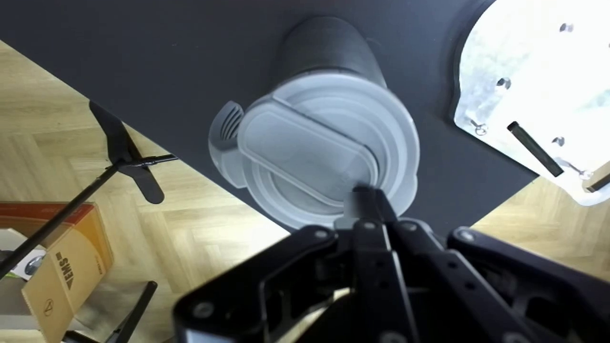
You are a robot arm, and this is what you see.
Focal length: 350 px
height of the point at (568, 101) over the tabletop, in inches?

0.8 inches

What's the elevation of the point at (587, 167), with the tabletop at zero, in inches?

0.8 inches

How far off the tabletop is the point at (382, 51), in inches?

0.0 inches

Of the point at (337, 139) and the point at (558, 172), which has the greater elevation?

the point at (337, 139)

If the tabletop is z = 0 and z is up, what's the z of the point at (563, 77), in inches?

0.7 inches

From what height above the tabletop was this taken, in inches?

15.3 inches

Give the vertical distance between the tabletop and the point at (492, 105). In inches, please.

0.7 inches

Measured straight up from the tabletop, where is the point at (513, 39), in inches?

0.7 inches

